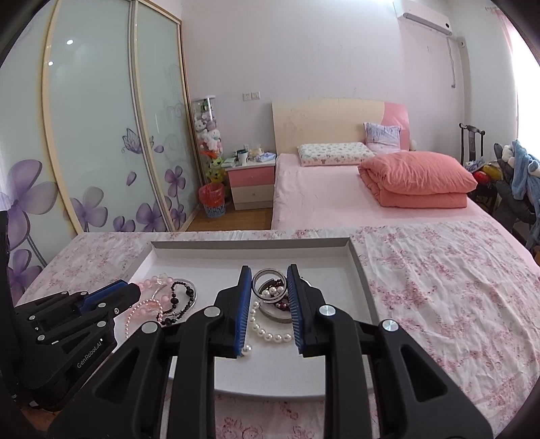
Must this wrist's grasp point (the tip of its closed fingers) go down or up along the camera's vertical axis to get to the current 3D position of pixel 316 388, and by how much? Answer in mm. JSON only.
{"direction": "down", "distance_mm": 116}

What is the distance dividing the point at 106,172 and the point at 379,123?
239.0 cm

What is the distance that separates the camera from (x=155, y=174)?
139.9 centimetres

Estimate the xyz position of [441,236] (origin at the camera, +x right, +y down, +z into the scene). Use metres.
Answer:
(0.323, 0.033, 0.292)

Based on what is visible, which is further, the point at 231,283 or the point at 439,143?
the point at 439,143

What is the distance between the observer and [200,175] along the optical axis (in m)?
2.254

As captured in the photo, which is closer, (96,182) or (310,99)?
(96,182)

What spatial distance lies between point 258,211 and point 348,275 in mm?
1783

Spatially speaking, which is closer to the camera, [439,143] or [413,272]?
[413,272]

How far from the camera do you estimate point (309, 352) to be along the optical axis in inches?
2.54

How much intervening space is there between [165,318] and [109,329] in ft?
0.441

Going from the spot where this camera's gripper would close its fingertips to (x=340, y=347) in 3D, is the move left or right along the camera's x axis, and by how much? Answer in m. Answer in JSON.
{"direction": "right", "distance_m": 0.022}

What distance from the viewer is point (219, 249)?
0.309m

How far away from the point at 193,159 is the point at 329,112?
150.2cm

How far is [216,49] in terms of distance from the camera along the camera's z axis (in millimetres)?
1578

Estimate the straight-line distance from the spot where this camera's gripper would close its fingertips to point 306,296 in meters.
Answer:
0.042

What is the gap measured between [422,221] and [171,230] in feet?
5.856

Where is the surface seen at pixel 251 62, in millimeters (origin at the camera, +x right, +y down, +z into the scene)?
(-182, -1581, 1661)

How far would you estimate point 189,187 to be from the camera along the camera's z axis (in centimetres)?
200.6

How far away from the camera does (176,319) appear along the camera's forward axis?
213 millimetres

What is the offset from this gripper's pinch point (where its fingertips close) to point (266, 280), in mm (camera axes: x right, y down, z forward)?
(-6, 45, 140)

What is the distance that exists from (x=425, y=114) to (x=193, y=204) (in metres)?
2.879

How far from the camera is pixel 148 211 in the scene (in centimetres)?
136.2

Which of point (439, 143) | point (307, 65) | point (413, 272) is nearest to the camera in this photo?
point (413, 272)

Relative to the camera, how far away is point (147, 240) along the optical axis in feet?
1.279

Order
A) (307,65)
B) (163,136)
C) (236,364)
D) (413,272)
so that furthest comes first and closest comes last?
(307,65)
(163,136)
(413,272)
(236,364)

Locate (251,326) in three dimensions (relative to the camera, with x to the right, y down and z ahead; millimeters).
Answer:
(-20, 119, 208)
